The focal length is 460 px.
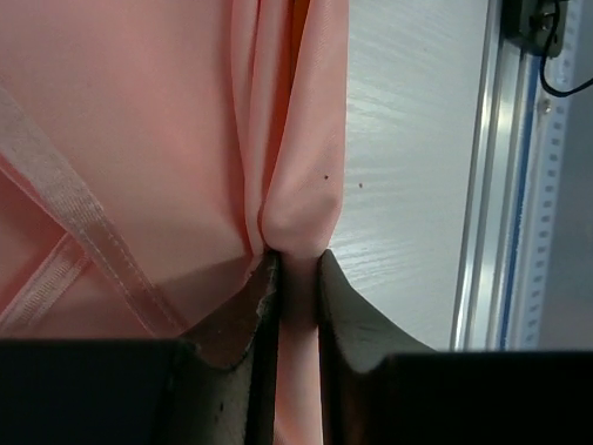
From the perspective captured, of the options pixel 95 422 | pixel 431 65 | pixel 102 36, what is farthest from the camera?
pixel 431 65

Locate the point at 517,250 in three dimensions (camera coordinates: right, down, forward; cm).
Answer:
(14.3, 1.8, 29.6)

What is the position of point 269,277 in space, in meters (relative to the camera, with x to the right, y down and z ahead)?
(-0.007, 0.014, 0.121)

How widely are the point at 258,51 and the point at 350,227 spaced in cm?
8.0

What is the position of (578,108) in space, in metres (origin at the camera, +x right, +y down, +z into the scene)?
(0.212, -0.086, 0.338)

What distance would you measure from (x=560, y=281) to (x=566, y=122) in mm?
131

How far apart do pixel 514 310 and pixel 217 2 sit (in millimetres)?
277

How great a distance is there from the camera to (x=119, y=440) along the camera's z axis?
0.031m

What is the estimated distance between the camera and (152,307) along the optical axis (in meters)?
0.122

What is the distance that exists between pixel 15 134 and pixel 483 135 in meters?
0.221

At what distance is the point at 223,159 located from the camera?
0.136 meters

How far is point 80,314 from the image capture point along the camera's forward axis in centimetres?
11.0

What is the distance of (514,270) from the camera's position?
0.979 ft

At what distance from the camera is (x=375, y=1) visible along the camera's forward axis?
171mm

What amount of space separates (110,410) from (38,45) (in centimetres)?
9.3

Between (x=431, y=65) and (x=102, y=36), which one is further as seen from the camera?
(x=431, y=65)

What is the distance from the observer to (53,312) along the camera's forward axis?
10.6 cm

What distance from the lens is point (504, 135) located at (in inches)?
10.34

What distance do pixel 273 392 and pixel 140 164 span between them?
0.065 m

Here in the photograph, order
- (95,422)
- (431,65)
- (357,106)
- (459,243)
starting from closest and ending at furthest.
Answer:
(95,422), (357,106), (431,65), (459,243)

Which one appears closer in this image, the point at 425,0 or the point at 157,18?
the point at 157,18

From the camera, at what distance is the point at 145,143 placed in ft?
0.384

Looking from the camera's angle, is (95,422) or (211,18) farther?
(211,18)
